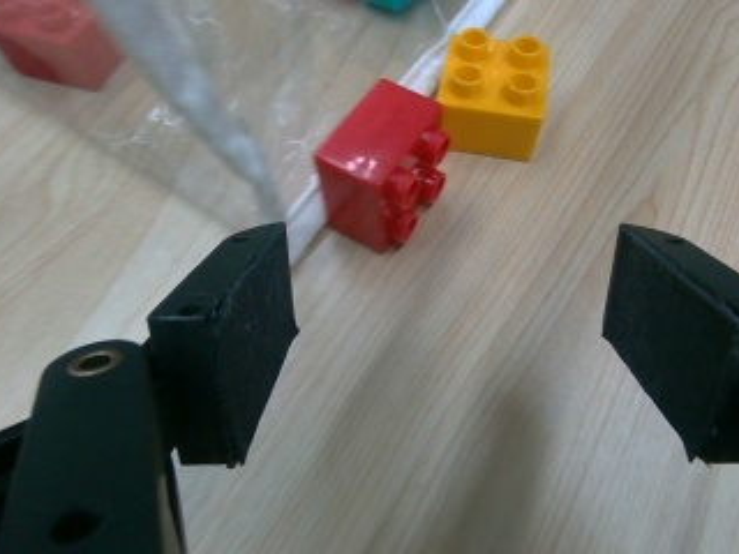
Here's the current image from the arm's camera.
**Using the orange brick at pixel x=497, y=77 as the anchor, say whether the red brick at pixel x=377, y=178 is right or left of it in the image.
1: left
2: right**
1: left

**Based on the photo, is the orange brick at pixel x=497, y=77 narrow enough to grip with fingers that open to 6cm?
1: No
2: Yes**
2: Yes

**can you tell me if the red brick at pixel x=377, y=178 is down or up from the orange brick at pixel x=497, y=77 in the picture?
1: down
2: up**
1: down

